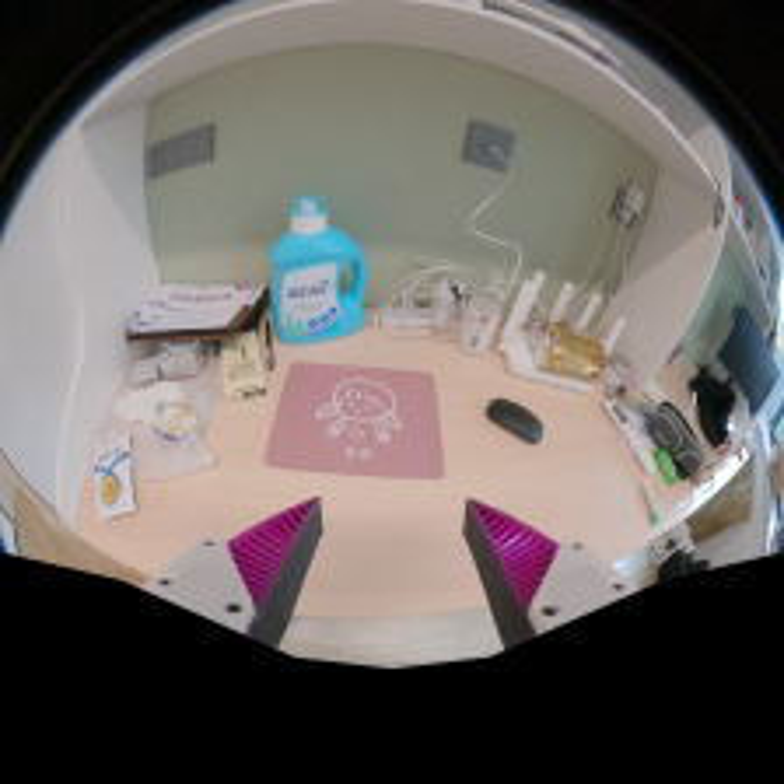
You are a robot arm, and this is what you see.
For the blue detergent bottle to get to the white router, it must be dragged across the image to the right.
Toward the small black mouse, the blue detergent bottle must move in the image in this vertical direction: down.
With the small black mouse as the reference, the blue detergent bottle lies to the left in the picture.
